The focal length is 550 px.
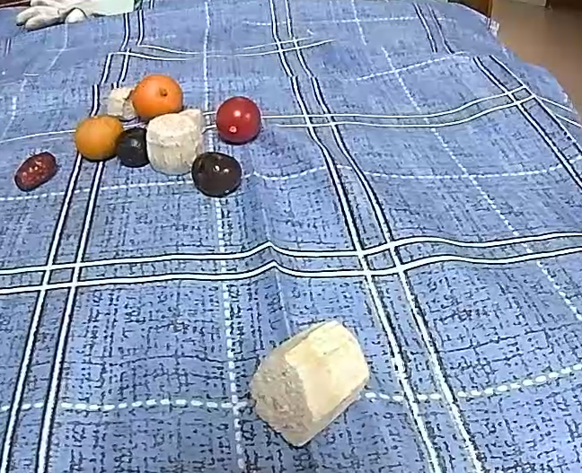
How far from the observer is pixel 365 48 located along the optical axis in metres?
0.480

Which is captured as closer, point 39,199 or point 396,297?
point 396,297

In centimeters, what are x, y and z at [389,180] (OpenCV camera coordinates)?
(5.7, -3.3, 32.1)

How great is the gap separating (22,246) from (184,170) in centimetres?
10.5

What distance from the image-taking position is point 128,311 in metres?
0.235

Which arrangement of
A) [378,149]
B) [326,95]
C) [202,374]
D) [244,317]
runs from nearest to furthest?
[202,374] → [244,317] → [378,149] → [326,95]

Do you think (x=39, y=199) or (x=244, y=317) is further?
(x=39, y=199)

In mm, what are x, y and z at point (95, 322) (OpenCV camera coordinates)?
(-85, 36, 228)

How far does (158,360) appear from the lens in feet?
0.691

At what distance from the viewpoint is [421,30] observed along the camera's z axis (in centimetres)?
54.1

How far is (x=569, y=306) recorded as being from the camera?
0.229 m

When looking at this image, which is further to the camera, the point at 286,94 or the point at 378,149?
the point at 286,94

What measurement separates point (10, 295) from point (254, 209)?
132mm

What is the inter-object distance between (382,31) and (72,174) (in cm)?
35.6

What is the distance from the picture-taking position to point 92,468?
171mm

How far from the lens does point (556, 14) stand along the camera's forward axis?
3782 mm

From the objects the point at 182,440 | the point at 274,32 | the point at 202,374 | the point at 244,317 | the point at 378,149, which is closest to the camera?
the point at 182,440

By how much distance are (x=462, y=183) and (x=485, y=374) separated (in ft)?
0.480

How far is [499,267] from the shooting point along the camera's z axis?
0.257 meters

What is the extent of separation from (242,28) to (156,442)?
0.471m

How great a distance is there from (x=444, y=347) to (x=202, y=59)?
0.361 m

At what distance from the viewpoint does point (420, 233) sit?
274mm

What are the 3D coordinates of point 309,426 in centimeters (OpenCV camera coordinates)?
(0.7, 6.2, 17.5)
